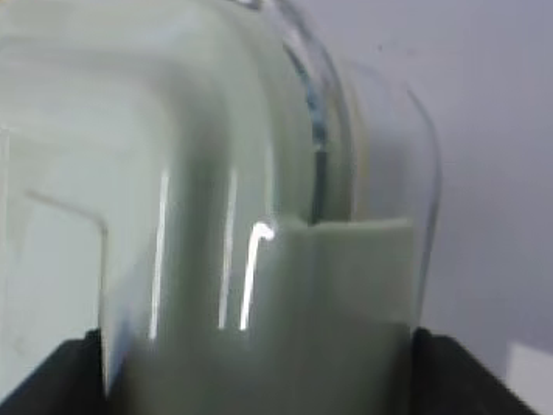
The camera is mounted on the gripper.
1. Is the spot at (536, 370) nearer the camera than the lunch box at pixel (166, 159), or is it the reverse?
It looks like the lunch box at pixel (166, 159) is nearer.
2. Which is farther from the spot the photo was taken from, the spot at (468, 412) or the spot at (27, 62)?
That's the spot at (27, 62).
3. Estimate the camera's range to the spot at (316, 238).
Maybe 9.2 centimetres.
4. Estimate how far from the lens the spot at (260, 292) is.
It's 9.2 centimetres away.
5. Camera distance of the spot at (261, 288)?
Its depth is about 9.2 centimetres.
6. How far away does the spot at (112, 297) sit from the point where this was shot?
Somewhere near 10.5 centimetres.
